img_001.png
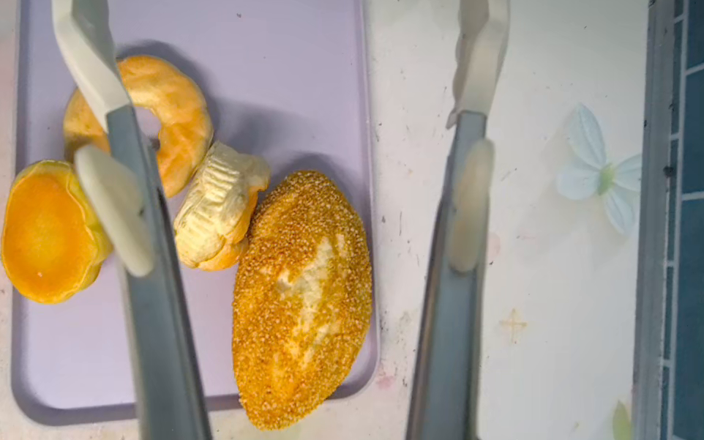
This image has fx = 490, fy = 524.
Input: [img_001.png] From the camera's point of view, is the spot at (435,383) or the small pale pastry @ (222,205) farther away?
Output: The small pale pastry @ (222,205), I'd say.
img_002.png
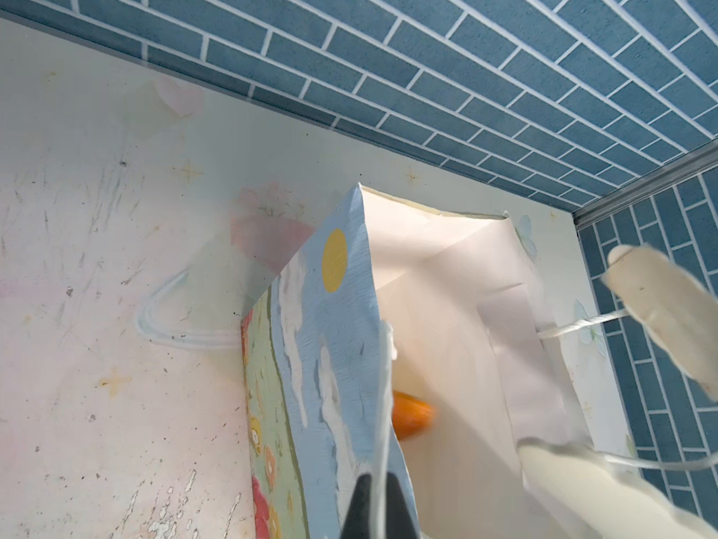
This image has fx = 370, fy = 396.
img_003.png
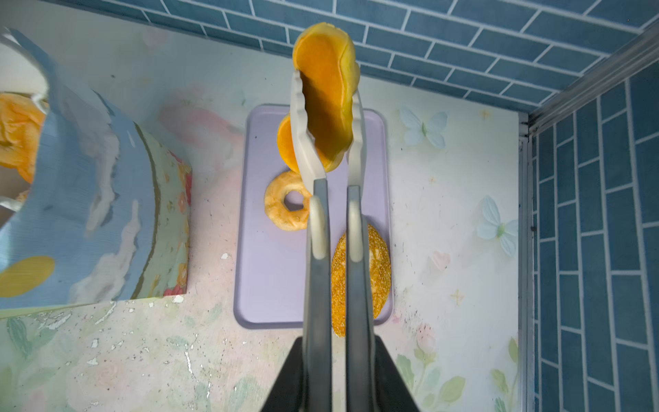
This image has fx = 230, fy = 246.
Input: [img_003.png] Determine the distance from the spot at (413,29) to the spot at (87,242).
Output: Looks like 52.3cm.
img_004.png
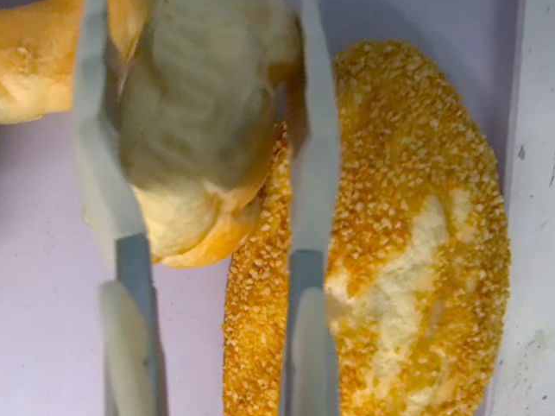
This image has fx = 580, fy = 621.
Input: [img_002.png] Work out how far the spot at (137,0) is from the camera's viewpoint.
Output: It's about 39.9cm away.
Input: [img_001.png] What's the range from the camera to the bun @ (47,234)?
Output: About 30.3cm.
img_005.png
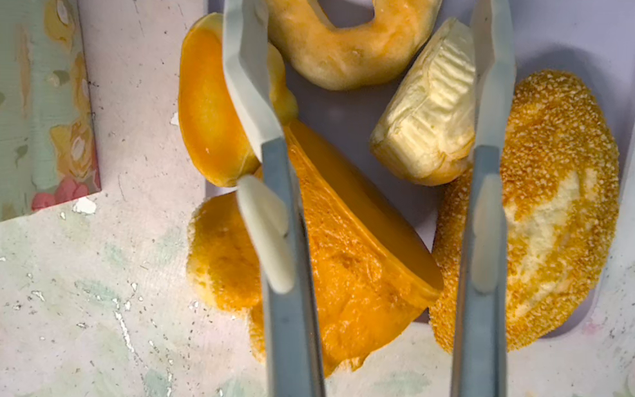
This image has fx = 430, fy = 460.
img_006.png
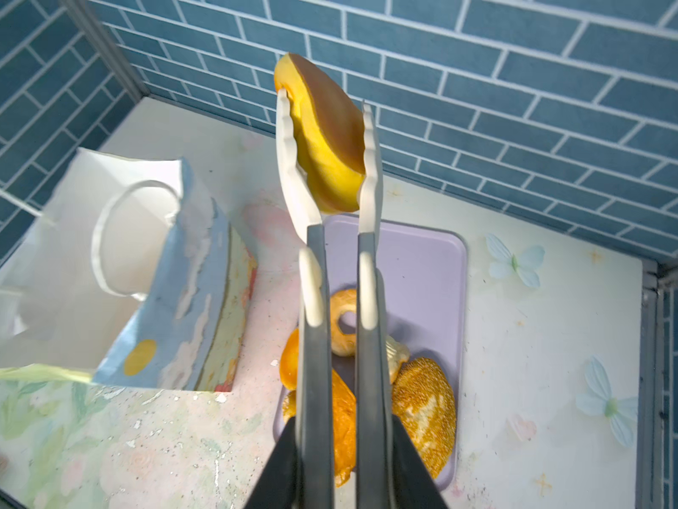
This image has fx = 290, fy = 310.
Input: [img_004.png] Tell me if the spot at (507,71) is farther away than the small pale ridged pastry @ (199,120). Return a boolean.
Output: true
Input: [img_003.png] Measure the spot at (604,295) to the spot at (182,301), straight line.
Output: About 68.0cm.
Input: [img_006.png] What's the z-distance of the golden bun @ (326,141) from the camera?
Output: I'd estimate 12.7cm.
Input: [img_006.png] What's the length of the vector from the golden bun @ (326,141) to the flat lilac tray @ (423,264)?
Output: Roughly 42.6cm.
